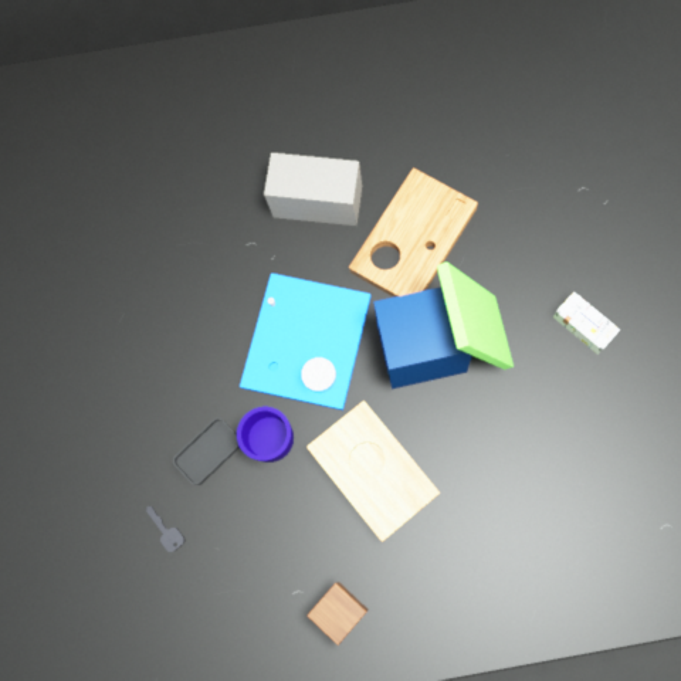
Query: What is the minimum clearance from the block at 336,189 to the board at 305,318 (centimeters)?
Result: 6.7 centimetres
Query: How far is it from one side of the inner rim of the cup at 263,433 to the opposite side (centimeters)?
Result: 4.4 centimetres
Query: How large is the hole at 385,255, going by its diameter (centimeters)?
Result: 3.3 centimetres
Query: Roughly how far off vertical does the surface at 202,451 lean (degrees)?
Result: 90 deg
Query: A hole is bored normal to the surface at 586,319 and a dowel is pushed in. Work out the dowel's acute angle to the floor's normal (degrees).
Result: 0 deg
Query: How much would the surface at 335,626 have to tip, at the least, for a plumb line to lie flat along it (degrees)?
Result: 90 deg
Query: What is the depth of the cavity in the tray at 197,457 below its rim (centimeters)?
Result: 0.9 centimetres
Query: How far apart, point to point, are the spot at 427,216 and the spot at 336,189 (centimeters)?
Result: 10.3 centimetres
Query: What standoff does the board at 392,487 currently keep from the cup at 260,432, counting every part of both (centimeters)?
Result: 1.5 centimetres
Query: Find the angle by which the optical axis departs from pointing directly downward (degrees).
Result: 16 deg
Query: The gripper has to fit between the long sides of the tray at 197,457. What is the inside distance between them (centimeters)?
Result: 3.5 centimetres
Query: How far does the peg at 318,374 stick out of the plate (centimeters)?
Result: 1.7 centimetres
